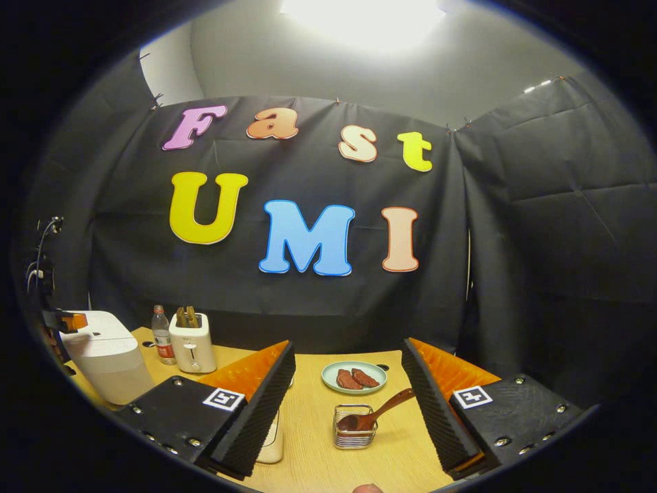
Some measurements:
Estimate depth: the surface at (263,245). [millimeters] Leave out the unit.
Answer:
790
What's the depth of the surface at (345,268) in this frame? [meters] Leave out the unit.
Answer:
0.839
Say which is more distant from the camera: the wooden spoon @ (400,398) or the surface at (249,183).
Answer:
surface at (249,183)
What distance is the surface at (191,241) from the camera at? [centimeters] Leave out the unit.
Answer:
72.6
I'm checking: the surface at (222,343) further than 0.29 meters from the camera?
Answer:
Yes
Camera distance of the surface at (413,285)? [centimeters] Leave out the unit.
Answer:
88.4
